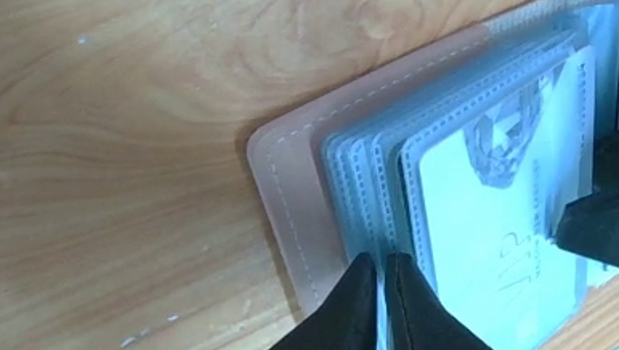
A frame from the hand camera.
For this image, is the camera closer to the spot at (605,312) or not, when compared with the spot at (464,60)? nope
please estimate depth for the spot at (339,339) approximately 94 mm
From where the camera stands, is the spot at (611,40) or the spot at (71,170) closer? the spot at (71,170)
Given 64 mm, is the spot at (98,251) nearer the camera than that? nope
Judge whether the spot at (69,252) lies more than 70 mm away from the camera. yep
